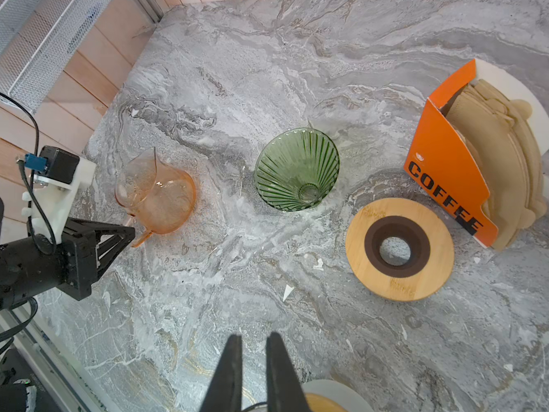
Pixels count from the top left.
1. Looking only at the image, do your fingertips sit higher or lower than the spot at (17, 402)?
In the image, the fingertips appear higher than the spot at (17, 402).
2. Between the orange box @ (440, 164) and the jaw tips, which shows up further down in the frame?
The jaw tips are further down in the frame.
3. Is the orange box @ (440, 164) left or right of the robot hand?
Right.
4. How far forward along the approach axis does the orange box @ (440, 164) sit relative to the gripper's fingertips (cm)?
I'd say 18 centimetres.
